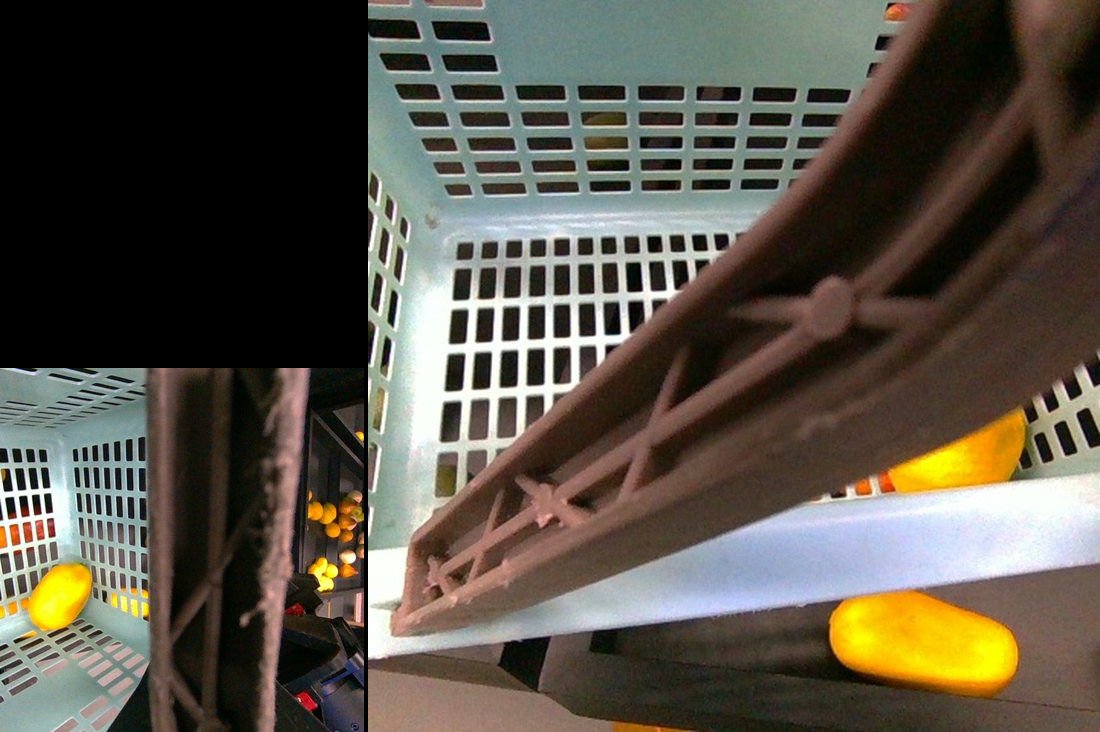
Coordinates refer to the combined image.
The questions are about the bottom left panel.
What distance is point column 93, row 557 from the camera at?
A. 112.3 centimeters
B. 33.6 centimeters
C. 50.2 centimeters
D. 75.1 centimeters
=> B.
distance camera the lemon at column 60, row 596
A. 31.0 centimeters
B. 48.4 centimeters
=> A.
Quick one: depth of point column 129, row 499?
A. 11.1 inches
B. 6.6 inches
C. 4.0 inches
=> A.
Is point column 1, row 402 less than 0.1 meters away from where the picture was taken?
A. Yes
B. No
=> B.
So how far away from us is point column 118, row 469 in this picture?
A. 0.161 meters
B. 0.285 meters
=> B.
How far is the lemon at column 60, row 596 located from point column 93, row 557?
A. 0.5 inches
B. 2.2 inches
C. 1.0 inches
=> B.
